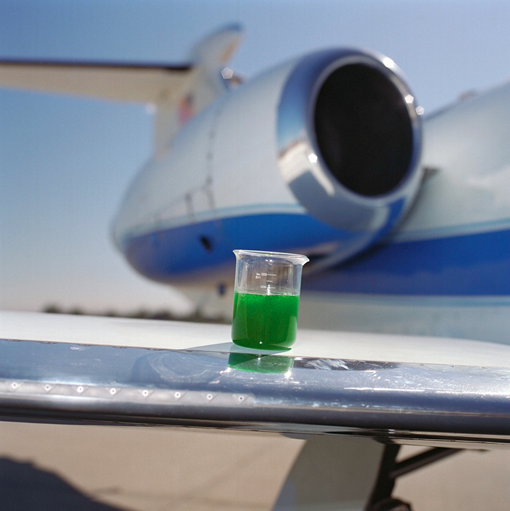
1. Roughly how far is the surface at (357, 107) from the surface at (145, 397) in the actual scene? Answer in a sentence.
It comes to 2.33 m.
2. Roughly how far is the engine nacelle near (280, 169) from the surface at (296, 211) in the actual scene? Answer in a sentence.
It comes to 0.24 m.
3. Roughly how far is the surface at (335, 57) from the engine intake near (350, 139) in the actual scene? Answer in a sentence.
It comes to 0.46 m.
